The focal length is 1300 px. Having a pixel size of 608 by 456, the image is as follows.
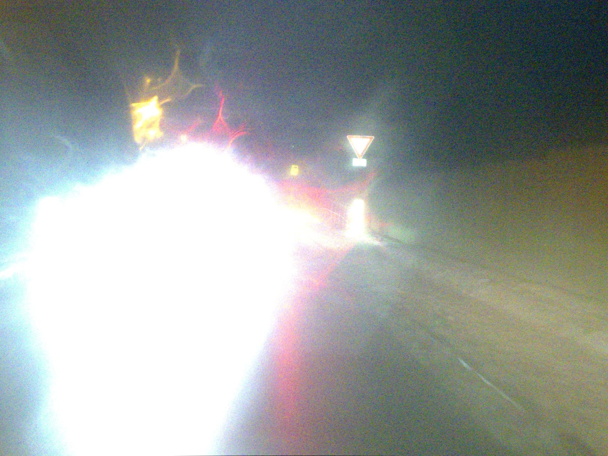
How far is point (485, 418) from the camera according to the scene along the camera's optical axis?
9.22 m

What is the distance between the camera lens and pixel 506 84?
4970 cm

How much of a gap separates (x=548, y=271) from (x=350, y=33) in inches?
826

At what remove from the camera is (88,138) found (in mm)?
40057

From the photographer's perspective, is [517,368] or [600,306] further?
[600,306]

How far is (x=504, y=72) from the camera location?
1960 inches

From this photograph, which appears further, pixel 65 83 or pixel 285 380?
pixel 65 83

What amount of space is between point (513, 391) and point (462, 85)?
4418cm

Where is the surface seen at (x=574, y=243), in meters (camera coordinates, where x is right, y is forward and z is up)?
(3.88, 18.73, -0.23)

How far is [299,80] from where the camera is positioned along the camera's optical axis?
4022 centimetres

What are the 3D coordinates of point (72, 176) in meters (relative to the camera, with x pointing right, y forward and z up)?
(-7.14, 39.95, 1.58)

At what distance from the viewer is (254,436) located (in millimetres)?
8381

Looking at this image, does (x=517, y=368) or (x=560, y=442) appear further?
(x=517, y=368)

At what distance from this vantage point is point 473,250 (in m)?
28.1

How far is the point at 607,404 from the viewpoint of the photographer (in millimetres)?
9236

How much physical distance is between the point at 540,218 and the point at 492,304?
4.15 m

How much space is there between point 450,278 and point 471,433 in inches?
555

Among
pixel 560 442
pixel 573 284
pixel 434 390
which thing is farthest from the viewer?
pixel 573 284

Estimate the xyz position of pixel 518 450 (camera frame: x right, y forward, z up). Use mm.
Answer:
(1302, 7951, -1347)

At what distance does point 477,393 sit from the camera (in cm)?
1009

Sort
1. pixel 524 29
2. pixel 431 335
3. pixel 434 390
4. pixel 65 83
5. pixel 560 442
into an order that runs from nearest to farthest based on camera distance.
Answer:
pixel 560 442
pixel 434 390
pixel 431 335
pixel 65 83
pixel 524 29

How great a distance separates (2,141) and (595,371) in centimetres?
3088

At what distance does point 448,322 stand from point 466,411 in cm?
514
